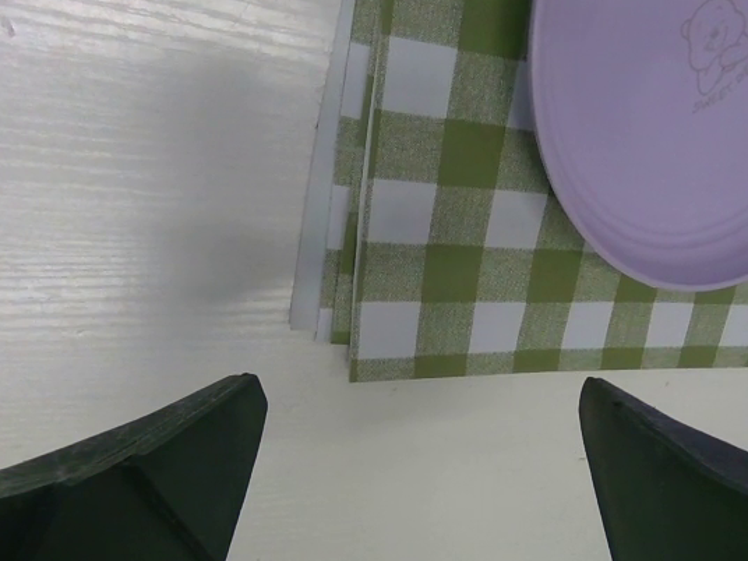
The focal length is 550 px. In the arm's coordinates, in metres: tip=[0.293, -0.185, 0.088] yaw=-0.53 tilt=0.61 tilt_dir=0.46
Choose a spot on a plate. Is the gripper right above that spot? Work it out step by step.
Plate: at (706, 113)
Where the gripper would land: (358, 297)
Gap right in the picture ≈ 0.156 m
Gap up in the picture ≈ 0.066 m
Picture right, in the arm's axes = (cos(yaw), sin(yaw)) = (cos(-0.53), sin(-0.53)) = (0.863, -0.506)
Picture up, in the arm's axes = (-sin(yaw), cos(yaw)) = (0.506, 0.863)
Move = gap right · picture right + gap up · picture up = 0.156 · (0.863, -0.506) + 0.066 · (0.506, 0.863) = (0.168, -0.022) m
Goal = tip + move = (0.293, -0.185) + (0.168, -0.022) = (0.461, -0.207) m
Distance to move = √(0.168² + (-0.022)²) = 0.169 m
Lined up (within 0.02 m)? 0.169 ≥ 0.02, so no
